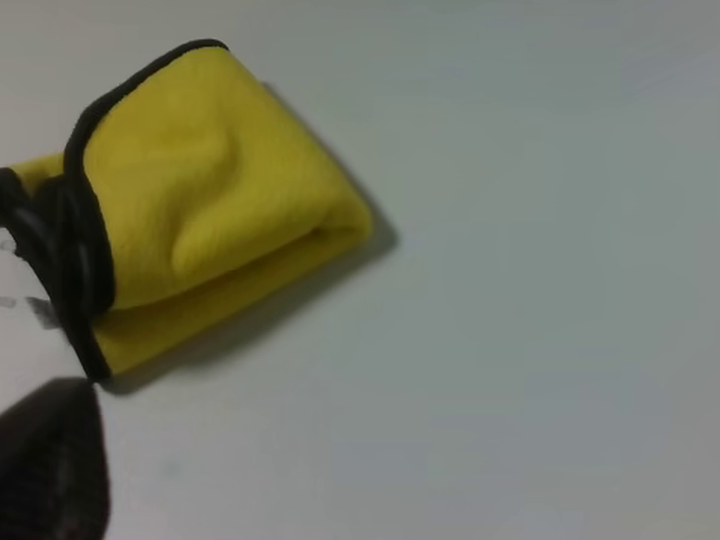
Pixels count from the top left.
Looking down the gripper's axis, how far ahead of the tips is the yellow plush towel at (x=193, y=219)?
273 mm
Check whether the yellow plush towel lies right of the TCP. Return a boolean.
False
